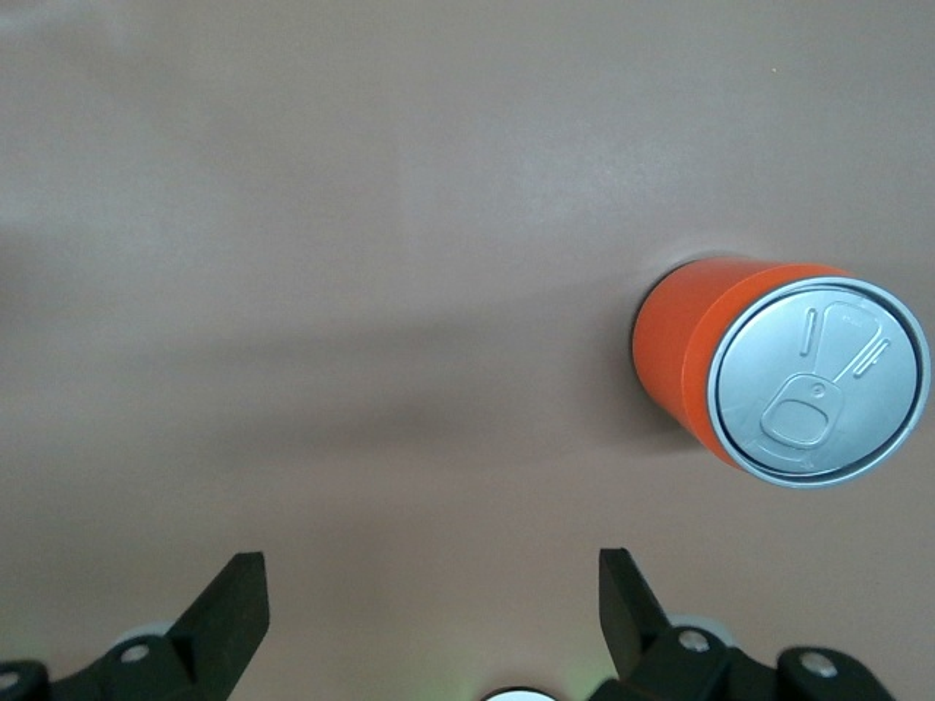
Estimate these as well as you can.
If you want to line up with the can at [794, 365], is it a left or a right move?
Looks like right.

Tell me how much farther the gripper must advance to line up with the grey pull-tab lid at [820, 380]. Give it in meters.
Roughly 0.261 meters.

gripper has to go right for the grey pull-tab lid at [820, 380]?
yes

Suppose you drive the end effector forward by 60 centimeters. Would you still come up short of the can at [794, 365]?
no

